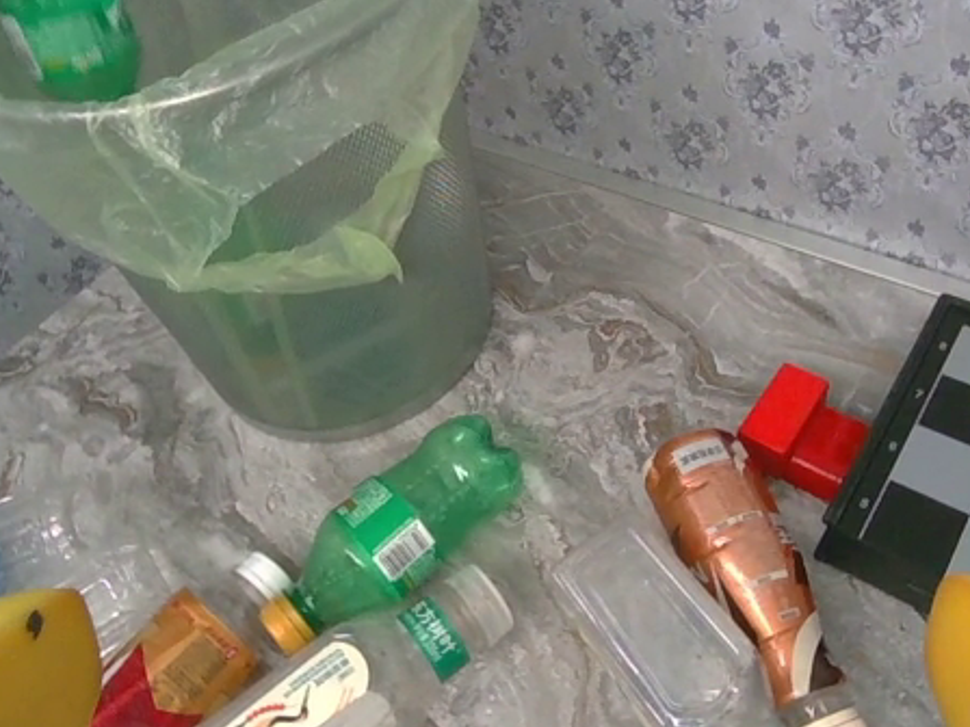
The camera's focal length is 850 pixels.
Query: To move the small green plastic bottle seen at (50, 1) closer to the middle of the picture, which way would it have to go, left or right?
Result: right
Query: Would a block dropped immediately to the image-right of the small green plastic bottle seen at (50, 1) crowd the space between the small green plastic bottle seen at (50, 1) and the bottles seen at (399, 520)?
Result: yes
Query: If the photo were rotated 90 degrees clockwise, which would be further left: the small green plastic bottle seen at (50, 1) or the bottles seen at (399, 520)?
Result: the bottles
